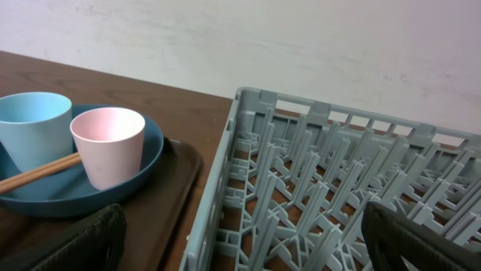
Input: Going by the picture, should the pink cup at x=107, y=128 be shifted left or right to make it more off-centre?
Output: left
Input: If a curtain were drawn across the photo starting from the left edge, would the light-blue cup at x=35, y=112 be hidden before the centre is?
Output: yes
